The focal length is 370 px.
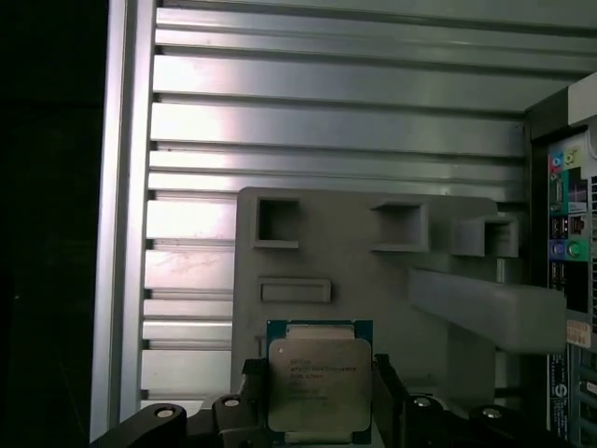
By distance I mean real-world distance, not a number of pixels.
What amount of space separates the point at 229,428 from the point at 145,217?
23.6 centimetres

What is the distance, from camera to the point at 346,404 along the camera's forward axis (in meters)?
0.151

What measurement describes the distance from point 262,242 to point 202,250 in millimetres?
69

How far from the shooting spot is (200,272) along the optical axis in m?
0.300

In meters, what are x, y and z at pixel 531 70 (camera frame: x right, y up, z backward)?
(0.208, 0.140, -0.325)

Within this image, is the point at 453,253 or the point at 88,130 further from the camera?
the point at 88,130

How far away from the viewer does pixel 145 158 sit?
0.300 meters

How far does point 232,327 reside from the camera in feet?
0.959

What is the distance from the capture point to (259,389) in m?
0.132

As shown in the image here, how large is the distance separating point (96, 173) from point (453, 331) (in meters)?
1.107

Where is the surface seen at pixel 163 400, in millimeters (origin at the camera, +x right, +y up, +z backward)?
(-106, -139, -294)

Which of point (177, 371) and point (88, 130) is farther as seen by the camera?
point (88, 130)

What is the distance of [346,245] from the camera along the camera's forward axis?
0.989 feet

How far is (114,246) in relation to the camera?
29.5 centimetres

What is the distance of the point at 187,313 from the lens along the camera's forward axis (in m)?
0.299

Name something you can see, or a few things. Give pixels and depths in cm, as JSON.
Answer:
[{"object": "cpu", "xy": [319, 378], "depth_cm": 15.1}]

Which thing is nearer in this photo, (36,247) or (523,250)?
(523,250)

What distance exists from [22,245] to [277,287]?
1129 millimetres
